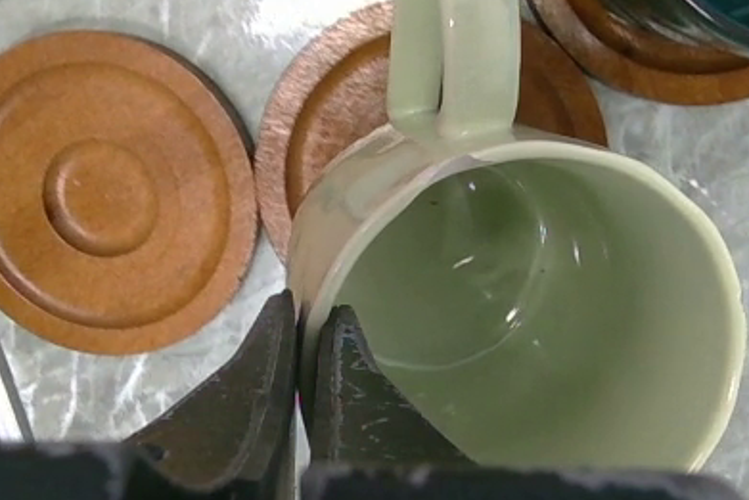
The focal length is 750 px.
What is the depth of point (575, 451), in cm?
16.9
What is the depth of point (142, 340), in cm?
25.9
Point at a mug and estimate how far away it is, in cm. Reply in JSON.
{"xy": [541, 294], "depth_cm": 19.4}
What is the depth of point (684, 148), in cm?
23.4
